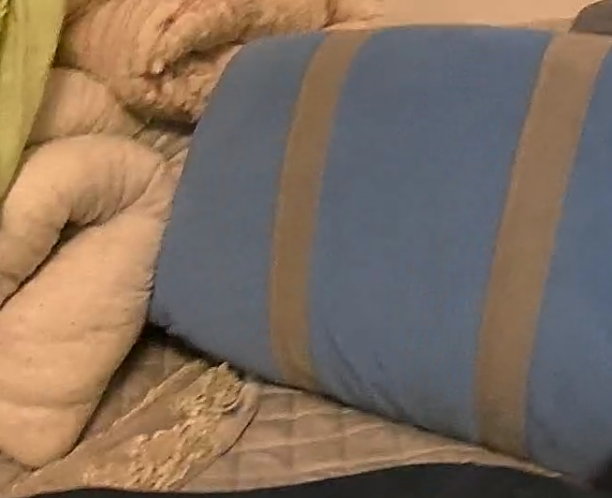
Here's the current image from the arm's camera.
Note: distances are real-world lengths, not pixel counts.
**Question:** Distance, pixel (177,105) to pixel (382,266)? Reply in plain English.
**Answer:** The vector from pixel (177,105) to pixel (382,266) has a length of 33.6 cm.

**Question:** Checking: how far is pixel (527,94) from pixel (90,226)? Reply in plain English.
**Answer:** From pixel (527,94) to pixel (90,226) it is 41.5 cm.

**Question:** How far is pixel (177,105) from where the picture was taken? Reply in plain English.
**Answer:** The depth of pixel (177,105) is 73.8 cm.

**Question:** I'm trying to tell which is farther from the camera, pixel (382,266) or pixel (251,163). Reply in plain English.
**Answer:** Of pixel (382,266) and pixel (251,163), the one farther from the camera is pixel (251,163).

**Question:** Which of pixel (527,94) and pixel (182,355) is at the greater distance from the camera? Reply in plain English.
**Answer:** Comparing pixel (182,355) and pixel (527,94), the more distant object is pixel (182,355).

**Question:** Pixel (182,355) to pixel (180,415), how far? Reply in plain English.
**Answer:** Measured in 3D, the distance from pixel (182,355) to pixel (180,415) is 12.5 cm.

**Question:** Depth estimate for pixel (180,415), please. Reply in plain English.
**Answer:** In camera coordinates, pixel (180,415) has a depth of 61.1 cm.

